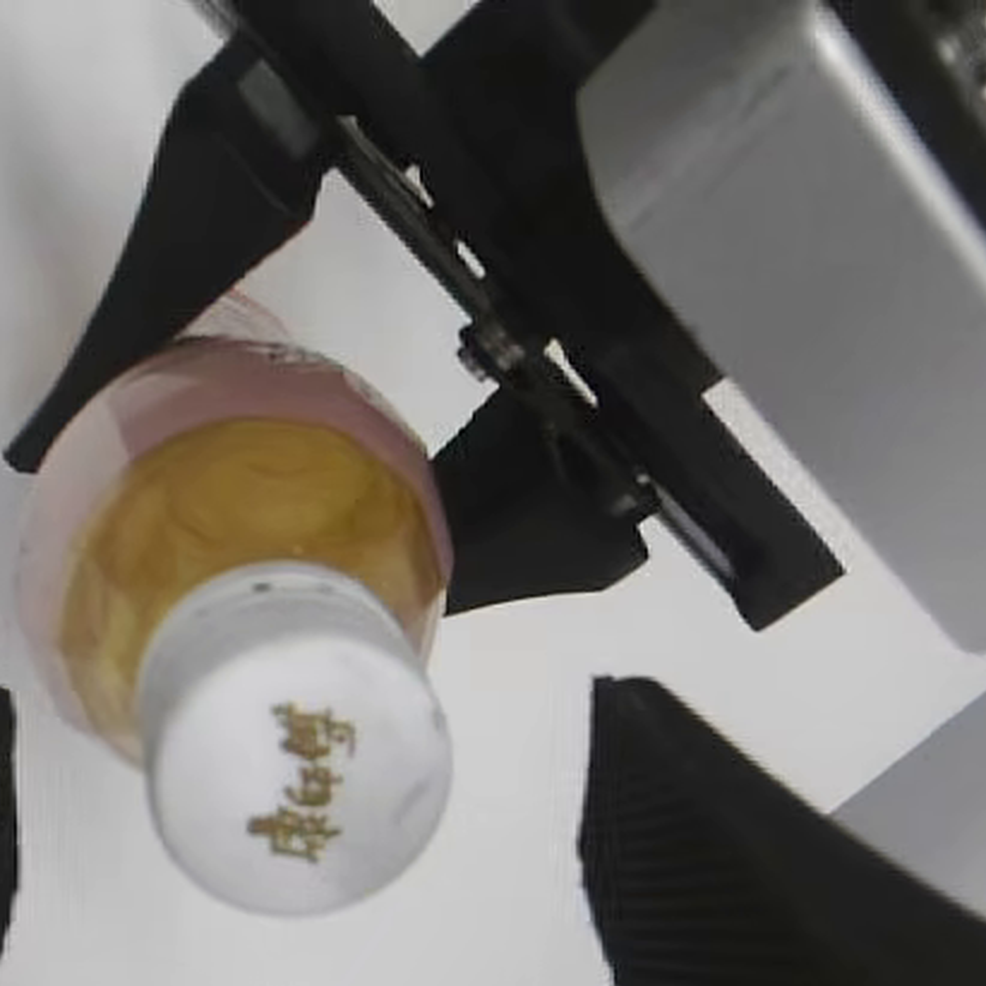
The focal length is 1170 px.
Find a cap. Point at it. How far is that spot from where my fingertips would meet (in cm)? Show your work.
Where the fingertips would meet: at (310, 779), depth ~ 12.1 cm
Cap: at (286, 708), depth ~ 11.5 cm
Ahead = object depth - fingertip depth = 11.5 - 12.1 = -0.6 cm
Right of the fingertips ~ -0.2 cm
Down from the fingertips ~ -0.8 cm
Distance = sqrt(ahead**2 + right**2 + down**2) = sqrt((-0.6)**2 + (-0.2)**2 + (-0.8)**2) = 1.0 cm
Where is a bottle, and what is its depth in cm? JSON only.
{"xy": [233, 569], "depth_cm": 13.7}
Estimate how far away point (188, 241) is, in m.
0.181
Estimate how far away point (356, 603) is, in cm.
12.6
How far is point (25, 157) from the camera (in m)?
0.318
